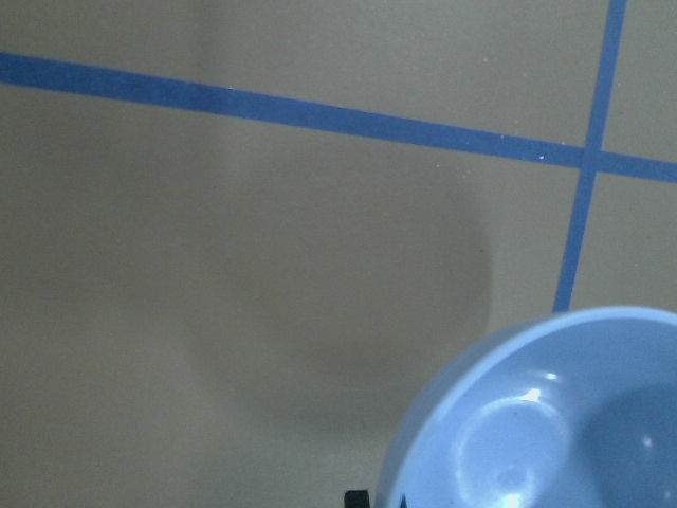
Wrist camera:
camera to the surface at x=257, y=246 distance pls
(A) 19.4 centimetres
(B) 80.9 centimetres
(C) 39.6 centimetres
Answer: (A)
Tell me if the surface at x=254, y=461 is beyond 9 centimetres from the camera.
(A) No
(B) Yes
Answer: (B)
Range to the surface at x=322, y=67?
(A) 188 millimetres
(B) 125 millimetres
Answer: (A)
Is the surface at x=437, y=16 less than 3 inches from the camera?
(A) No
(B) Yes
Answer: (A)
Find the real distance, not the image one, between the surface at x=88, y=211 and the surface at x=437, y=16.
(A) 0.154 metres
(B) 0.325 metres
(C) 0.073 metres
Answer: (A)
